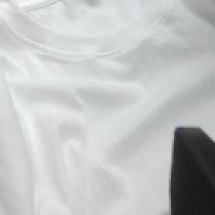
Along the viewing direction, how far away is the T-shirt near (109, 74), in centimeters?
Maybe 47.8 cm.
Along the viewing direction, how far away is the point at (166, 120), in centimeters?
Maybe 47.5 cm.
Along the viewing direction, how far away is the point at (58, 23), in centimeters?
Maybe 48.3 cm.
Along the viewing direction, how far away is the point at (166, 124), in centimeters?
Maybe 47.5 cm.
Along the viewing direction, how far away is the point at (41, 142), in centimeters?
Maybe 44.3 cm.
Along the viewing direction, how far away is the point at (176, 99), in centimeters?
Maybe 48.4 cm.
